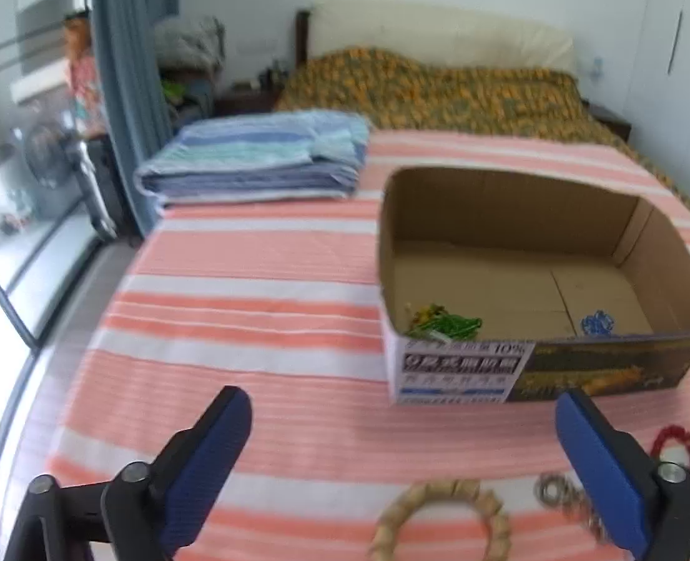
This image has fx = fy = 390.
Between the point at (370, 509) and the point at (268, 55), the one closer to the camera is the point at (370, 509).
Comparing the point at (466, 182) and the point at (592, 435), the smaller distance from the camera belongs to the point at (592, 435).
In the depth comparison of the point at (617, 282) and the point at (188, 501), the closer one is the point at (188, 501).
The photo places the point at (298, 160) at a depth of 47.2 centimetres.
